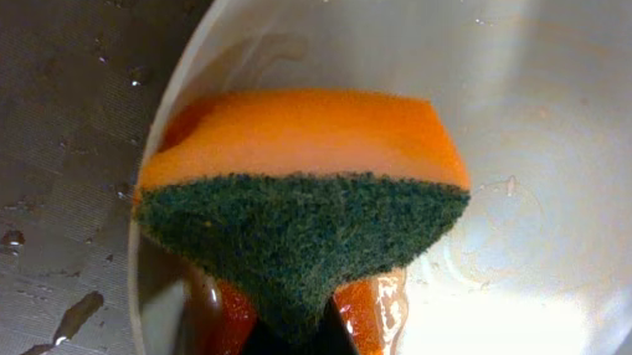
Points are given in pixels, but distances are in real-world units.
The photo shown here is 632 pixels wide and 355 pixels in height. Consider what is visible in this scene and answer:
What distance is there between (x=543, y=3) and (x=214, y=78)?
3.20 inches

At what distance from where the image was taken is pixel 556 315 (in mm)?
128

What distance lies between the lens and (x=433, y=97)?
0.324 ft

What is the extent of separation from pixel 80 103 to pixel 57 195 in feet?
0.068

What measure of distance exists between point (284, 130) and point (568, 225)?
0.096m

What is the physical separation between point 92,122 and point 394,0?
0.071 m

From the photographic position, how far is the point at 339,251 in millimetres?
73

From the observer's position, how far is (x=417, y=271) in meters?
0.111

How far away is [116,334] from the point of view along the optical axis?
96mm

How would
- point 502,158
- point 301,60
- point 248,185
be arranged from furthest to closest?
point 502,158
point 301,60
point 248,185

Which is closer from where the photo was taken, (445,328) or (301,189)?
(301,189)

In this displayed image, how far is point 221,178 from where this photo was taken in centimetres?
6.6

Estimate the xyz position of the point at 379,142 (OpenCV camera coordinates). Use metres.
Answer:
(0.011, -0.006, 0.072)

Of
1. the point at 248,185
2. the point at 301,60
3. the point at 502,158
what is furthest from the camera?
the point at 502,158

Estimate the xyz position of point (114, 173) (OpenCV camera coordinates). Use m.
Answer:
(-0.044, -0.001, 0.087)

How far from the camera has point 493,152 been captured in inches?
4.20

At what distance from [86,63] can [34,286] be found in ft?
0.167

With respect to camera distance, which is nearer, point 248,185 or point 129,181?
point 248,185

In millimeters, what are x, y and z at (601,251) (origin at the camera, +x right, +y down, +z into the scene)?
(88, 23, 127)

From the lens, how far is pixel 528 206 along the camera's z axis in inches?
4.51

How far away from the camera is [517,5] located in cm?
9.7

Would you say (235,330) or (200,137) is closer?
(200,137)
